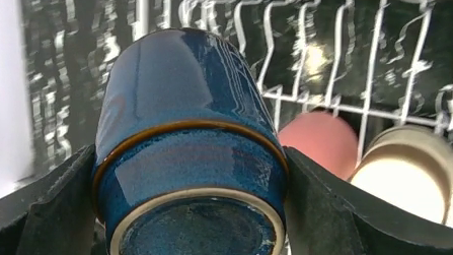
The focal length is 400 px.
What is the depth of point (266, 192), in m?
0.106
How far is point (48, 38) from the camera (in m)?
0.678
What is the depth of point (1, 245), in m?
0.069
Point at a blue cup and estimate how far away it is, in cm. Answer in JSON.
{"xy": [190, 179], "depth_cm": 10.0}
